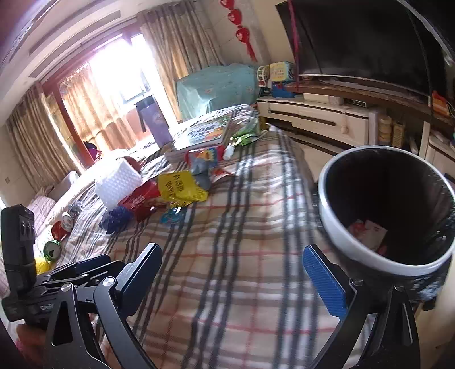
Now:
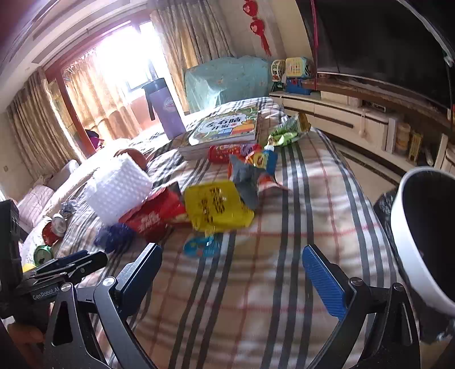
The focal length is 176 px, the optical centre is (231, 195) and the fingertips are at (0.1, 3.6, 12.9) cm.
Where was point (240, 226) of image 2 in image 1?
[196, 201]
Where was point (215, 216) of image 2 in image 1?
[177, 193]
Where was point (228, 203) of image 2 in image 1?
[186, 185]
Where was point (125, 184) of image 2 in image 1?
[122, 178]
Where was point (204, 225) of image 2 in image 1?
[169, 198]
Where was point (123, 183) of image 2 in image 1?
[121, 177]
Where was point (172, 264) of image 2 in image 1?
[152, 230]
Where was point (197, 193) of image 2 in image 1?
[165, 178]
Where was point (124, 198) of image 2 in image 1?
[121, 188]
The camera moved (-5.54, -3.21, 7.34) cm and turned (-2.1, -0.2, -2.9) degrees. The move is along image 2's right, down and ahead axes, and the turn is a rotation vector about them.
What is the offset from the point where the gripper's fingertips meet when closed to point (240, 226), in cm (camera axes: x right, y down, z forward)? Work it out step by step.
Match in image 1: (196, 201)
Lens distortion: small
With the camera's turn undone = (196, 201) rotated by (2.1, 0.2, 2.9) degrees = (197, 193)
Shift in x = 197 - 240 = -43 px
Pixels from centre = 197 - 231 = -34 px
Depth = (focal length * move right - pixels from centre * move ahead) / shift = (176 * (-5.54) - (-34) * 7.34) / (-43) = (-975.04 - (-249.56)) / (-43) = -725.48 / (-43) = 16.9 cm
Right of the camera = (x - centre x) * depth / focal length = (240 - 231) * 16.9 / 176 = 0.9 cm
Down from the camera = (y - centre y) * depth / focal length = (226 - 195) * 16.9 / 176 = 3.0 cm
From the fingertips = (right, down, depth) - fingertips = (0.9, 3.0, 16.9) - (0.1, 3.6, 12.9) = (0.8, -0.6, 4.0) cm
Would closing now pinch that exact spot? no
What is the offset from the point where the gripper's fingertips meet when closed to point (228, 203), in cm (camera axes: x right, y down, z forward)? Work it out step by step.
Match in image 1: (186, 185)
Lens distortion: small
With the camera's turn undone = (186, 185) rotated by (2.1, 0.2, 2.9) degrees = (187, 176)
Shift in x = 187 - 228 = -41 px
Pixels from centre = 187 - 231 = -44 px
Depth = (focal length * move right - pixels from centre * move ahead) / shift = (176 * (-5.54) - (-44) * 7.34) / (-41) = (-975.04 - (-322.96)) / (-41) = -652.08 / (-41) = 15.9 cm
Right of the camera = (x - centre x) * depth / focal length = (228 - 231) * 15.9 / 176 = -0.3 cm
Down from the camera = (y - centre y) * depth / focal length = (203 - 195) * 15.9 / 176 = 0.7 cm
From the fingertips = (right, down, depth) - fingertips = (-0.3, 0.7, 15.9) - (0.1, 3.6, 12.9) = (-0.4, -2.9, 3.0) cm
Would closing now pinch that exact spot? no
